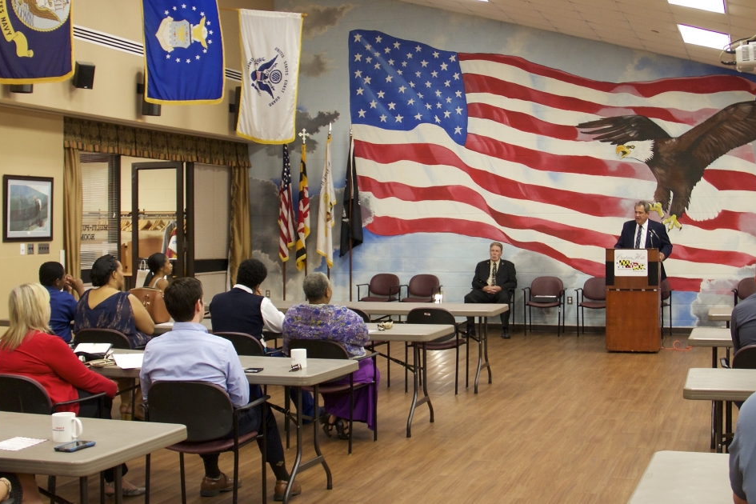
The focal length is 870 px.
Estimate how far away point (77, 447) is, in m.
2.736
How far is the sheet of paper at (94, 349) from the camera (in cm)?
470.3
